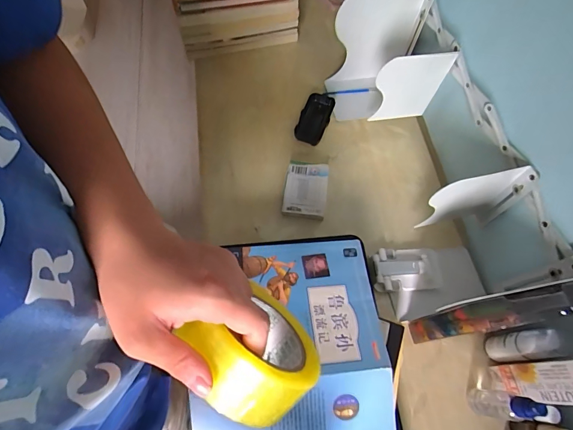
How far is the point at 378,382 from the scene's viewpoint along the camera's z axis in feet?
1.291

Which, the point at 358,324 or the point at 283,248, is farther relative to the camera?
the point at 283,248

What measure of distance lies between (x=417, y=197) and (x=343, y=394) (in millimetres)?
356

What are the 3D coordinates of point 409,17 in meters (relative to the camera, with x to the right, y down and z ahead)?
(0.204, -0.328, 0.583)

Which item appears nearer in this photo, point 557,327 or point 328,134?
point 557,327

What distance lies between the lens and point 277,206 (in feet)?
1.967

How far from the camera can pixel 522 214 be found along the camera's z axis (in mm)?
476

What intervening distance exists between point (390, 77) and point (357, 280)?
0.323 metres

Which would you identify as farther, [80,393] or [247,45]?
[247,45]

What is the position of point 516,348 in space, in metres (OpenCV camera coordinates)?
(0.297, 0.172, 0.455)

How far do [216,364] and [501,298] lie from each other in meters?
0.306

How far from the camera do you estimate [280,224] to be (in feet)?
1.919

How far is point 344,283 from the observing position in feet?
1.490

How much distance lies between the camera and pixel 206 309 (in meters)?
0.218

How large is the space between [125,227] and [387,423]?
352mm

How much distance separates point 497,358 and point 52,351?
53.4 cm

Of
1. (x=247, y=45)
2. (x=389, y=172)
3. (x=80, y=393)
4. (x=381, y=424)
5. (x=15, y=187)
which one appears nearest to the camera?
(x=15, y=187)

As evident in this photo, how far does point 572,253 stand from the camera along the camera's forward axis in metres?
0.402

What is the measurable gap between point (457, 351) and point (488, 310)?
18.7 cm

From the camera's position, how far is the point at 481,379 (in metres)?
0.509

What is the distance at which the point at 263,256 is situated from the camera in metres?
0.463

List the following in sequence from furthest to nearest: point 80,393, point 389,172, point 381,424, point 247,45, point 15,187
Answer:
point 247,45 > point 389,172 > point 381,424 > point 80,393 > point 15,187

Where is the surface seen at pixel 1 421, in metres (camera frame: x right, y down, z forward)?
(-0.146, 0.106, 0.181)
